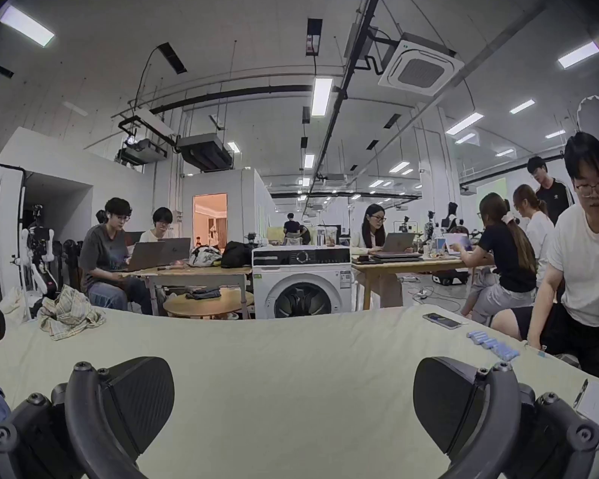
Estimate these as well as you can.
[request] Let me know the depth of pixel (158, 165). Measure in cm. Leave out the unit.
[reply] 513.6
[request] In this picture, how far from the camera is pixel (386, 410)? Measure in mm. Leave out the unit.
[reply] 291
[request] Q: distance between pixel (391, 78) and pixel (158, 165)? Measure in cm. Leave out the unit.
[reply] 604.8
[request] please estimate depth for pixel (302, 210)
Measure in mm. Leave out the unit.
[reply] 7914
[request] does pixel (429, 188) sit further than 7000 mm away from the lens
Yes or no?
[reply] No
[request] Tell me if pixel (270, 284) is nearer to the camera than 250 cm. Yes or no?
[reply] Yes
